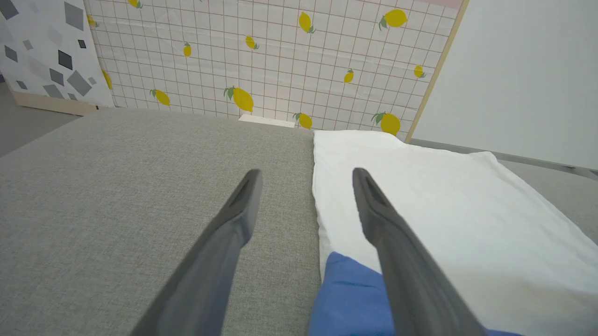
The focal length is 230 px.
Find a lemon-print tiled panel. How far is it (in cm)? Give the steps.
Position in the image: (280, 60)
Opposite edges: (103, 70), (435, 70)
Size in pixels = 435 - 103 = 332 px
Actual size ≈ 126.0 cm
Distance from the camera = focal length * actual size / size in pixels = 230 * 126.0 / 332 = 87.3 cm
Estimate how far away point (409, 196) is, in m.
0.280
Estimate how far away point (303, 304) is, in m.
0.166
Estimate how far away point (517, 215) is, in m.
0.276
